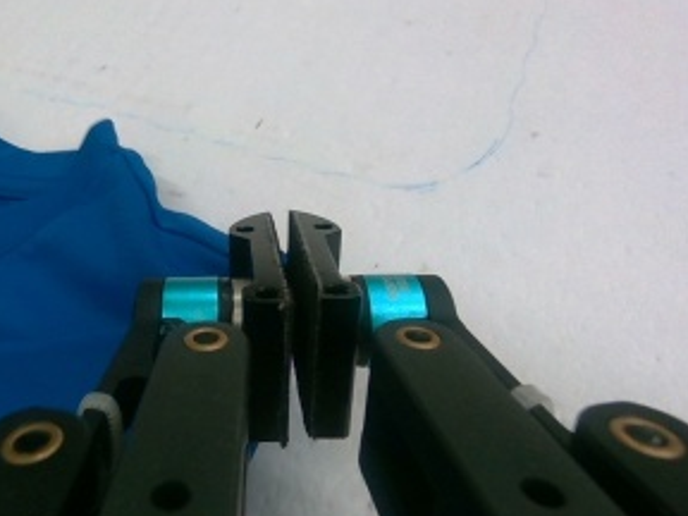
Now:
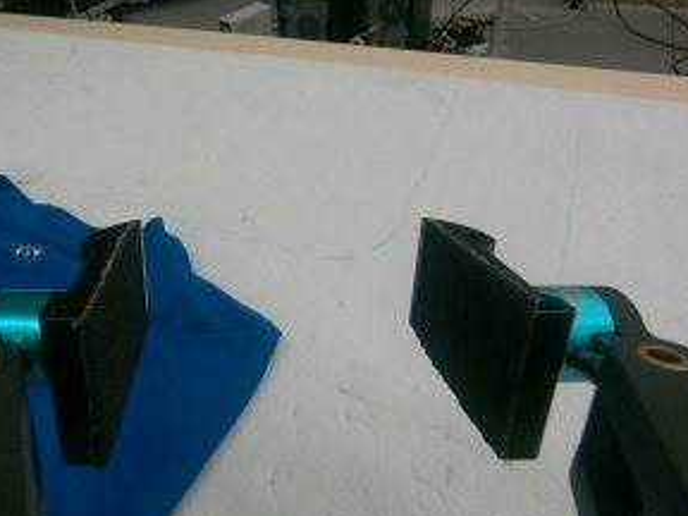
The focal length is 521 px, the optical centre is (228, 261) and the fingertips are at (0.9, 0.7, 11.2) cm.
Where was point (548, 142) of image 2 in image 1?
out of view
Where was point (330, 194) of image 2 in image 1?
[389, 79]
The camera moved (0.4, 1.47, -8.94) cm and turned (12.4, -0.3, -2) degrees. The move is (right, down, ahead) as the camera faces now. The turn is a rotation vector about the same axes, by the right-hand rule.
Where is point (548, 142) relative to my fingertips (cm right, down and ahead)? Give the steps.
Same point in image 1: out of view, so can't triangulate
Depth ~ 28.8 cm
Right of the camera ~ 17.8 cm
Down from the camera ~ -6.7 cm
From the fingertips = (right, down, depth) - fingertips = (17.8, -6.7, 28.8) - (0.9, 0.7, 11.2) = (16.9, -7.4, 17.6) cm
Would the fingertips close on that exact spot? no
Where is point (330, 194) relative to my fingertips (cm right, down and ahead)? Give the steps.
Same point in image 1: (389, 79)
Lens distortion: small
With the camera's turn undone = (389, 79) rotated by (-12.4, 0.3, 2) degrees = (388, 204)
Shift in x = 388 - 330 = 58 px
Pixels from centre = 388 - 228 = 160 px
Depth = (focal length * move right - pixels from centre * move ahead) / shift = (521 * 0.4 - 160 * (-8.94)) / 58 = (208.4 - (-1430.4)) / 58 = 1638.8 / 58 = 28.3 cm
Right of the camera = (x - centre x) * depth / focal length = (330 - 228) * 28.3 / 521 = 5.5 cm
Down from the camera = (y - centre y) * depth / focal length = (194 - 261) * 28.3 / 521 = -3.6 cm
From the fingertips = (right, down, depth) - fingertips = (5.5, -3.6, 28.3) - (0.9, 0.7, 11.2) = (4.6, -4.3, 17.1) cm
Would the fingertips close on that exact spot? no
